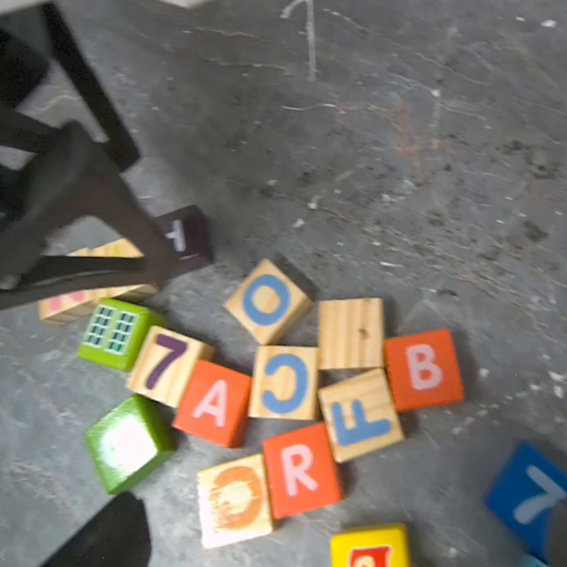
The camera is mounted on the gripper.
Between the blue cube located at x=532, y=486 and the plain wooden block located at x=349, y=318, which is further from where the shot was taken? the plain wooden block
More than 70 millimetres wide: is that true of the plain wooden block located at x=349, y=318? no
